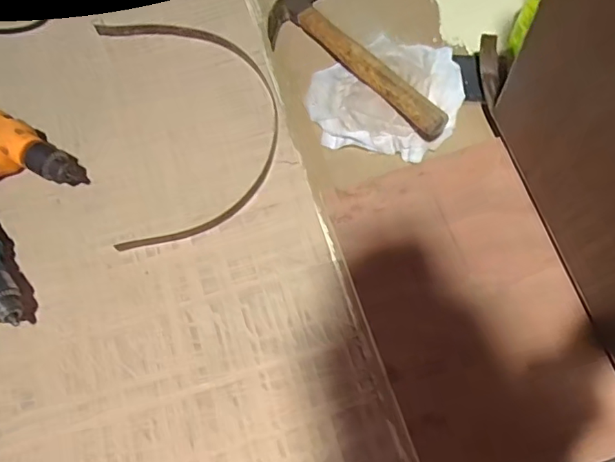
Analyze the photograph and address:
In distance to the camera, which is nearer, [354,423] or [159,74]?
[354,423]

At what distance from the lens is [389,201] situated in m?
0.623

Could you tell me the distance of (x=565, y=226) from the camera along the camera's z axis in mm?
564

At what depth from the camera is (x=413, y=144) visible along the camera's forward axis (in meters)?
0.666

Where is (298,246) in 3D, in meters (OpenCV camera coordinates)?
(-0.011, 0.019, 0.637)

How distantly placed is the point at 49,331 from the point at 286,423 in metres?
0.294

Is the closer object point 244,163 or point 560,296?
point 560,296

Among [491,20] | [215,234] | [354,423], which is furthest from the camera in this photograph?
[491,20]

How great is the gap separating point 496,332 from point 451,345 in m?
0.051

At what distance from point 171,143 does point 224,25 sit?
0.201 m

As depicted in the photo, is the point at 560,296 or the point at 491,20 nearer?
the point at 560,296

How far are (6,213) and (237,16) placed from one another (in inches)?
16.36

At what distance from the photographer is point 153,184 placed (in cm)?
67.1

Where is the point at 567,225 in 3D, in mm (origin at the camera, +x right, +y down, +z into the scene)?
(279, -6, 561)

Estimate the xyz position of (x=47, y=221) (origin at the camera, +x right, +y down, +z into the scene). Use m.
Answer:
(-0.326, -0.013, 0.656)

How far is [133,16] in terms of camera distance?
0.769 metres

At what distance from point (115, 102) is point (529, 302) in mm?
590

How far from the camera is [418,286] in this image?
0.581m

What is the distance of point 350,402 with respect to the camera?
1.859ft

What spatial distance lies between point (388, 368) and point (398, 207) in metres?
0.187

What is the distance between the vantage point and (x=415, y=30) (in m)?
0.745

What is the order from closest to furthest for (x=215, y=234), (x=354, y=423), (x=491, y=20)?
(x=354, y=423) → (x=215, y=234) → (x=491, y=20)

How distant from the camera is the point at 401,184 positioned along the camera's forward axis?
63.0 cm
